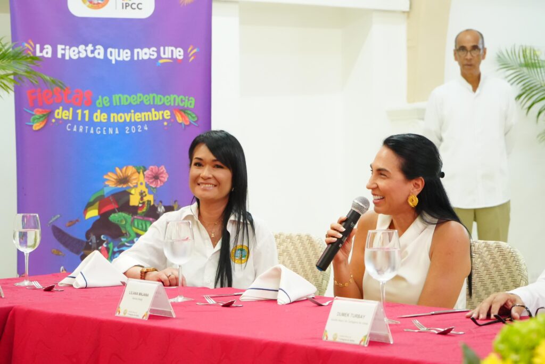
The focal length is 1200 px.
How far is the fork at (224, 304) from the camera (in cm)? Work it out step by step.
Edge pixels: (196, 302), (242, 305)
Real size across the line of sight ≈ 10.8 cm
Size in pixels = sqrt((242 - 196)^2 + (305 - 302)^2) = 46 px
Depth = focal length * real size / size in pixels = 1200 * 10.8 / 46 = 281.7 cm
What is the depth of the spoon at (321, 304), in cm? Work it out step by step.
Edge pixels: (306, 298), (331, 303)
Real size across the line of sight ≈ 5.9 cm
Size in pixels = sqrt((331 - 306)^2 + (303 - 298)^2) = 25 px
Depth = focal length * real size / size in pixels = 1200 * 5.9 / 25 = 283.2 cm
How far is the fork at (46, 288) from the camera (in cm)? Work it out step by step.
Edge pixels: (30, 287), (62, 291)
Real size across the line of sight ≈ 8.5 cm
Size in pixels = sqrt((62 - 30)^2 + (291 - 287)^2) = 32 px
Depth = focal length * real size / size in pixels = 1200 * 8.5 / 32 = 318.8 cm
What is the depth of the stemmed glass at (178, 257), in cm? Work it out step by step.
Edge pixels: (178, 219), (178, 302)
Real size across the line of sight ≈ 19.4 cm
Size in pixels = 302 - 219 = 83 px
Depth = focal length * real size / size in pixels = 1200 * 19.4 / 83 = 280.5 cm
